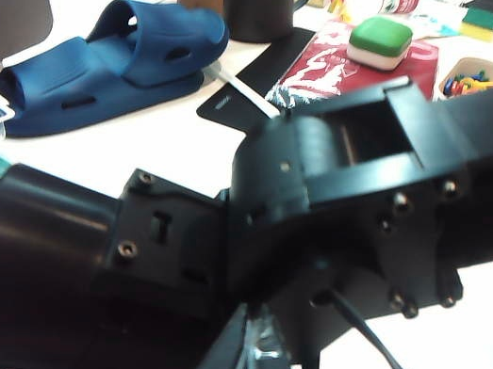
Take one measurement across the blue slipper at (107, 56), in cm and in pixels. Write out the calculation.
Actual size ≈ 12.5 cm
Edges: (97, 22), (125, 112)
Apparent size = √((125 - 97)² + (112 - 22)²) = 94 px
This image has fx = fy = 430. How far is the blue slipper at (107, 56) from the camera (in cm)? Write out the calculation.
Distance from the camera = focal length × actual size / apparent size = 430 × 12.5 / 94 = 57.2 cm
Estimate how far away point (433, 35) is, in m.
0.805
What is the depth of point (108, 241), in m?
0.125
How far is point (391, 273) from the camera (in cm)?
12.7
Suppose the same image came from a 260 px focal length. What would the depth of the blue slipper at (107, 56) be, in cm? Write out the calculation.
Distance from the camera = focal length × actual size / apparent size = 260 × 12.5 / 94 = 34.6 cm
